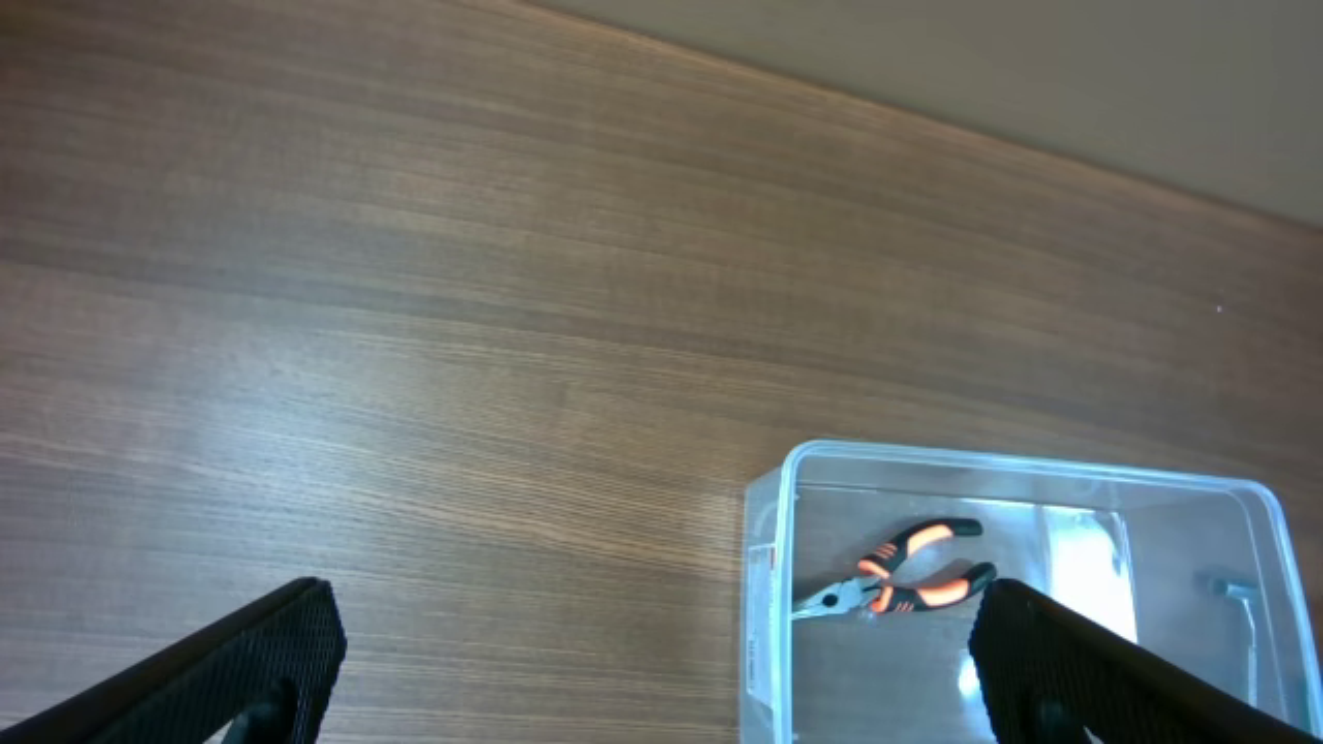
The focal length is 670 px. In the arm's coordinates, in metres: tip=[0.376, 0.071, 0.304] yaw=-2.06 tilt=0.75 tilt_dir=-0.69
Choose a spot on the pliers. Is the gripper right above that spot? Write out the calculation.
Pliers: at (865, 590)
Spot straight below the gripper: (562, 575)
Gap right in the picture ≈ 0.187 m
Gap up in the picture ≈ -0.007 m
Picture right, in the arm's axes = (cos(yaw), sin(yaw)) = (cos(-2.06), sin(-2.06)) = (-0.470, -0.883)
Picture up, in the arm's axes = (-sin(yaw), cos(yaw)) = (0.883, -0.470)
Move = gap right · picture right + gap up · picture up = 0.187 · (-0.470, -0.883) + (-0.007) · (0.883, -0.470) = (-0.094, -0.162) m
New position = tip + move = (0.376, 0.071) + (-0.094, -0.162) = (0.282, -0.091) m
Distance to move = √((-0.094)² + (-0.162)²) = 0.187 m
Lined up (within 0.02 m)? 0.187 ≥ 0.02, so no
